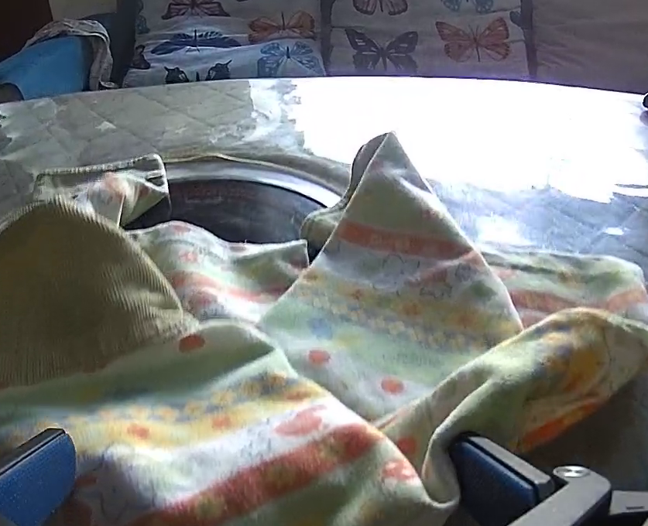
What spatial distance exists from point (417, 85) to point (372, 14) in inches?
47.60

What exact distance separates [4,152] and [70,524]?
45.2cm

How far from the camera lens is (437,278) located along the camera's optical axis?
0.870 ft

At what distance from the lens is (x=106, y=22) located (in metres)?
1.74

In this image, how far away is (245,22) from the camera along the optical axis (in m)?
1.67

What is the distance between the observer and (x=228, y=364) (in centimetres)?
19.4

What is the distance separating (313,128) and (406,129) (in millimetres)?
76

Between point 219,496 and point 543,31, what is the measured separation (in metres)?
1.77

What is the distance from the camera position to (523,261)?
287 millimetres

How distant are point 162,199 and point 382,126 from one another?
19.2cm

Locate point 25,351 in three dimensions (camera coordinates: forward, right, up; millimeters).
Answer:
(178, -103, -30)

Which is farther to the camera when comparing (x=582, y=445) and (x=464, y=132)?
(x=464, y=132)

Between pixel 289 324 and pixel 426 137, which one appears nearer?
pixel 289 324

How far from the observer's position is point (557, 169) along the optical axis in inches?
15.42

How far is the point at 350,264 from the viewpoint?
0.933 feet

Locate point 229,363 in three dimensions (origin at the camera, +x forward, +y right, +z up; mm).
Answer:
(195, -32, -35)

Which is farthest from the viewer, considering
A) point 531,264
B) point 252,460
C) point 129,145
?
point 129,145

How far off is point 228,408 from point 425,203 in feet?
0.53

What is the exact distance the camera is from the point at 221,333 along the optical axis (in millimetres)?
198

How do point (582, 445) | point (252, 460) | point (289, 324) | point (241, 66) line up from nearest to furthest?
point (252, 460) → point (582, 445) → point (289, 324) → point (241, 66)

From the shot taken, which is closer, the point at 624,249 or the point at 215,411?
the point at 215,411

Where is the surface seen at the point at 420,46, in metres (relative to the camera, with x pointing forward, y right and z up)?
(1.607, 0.296, 0.642)

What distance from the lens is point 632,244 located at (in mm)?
312
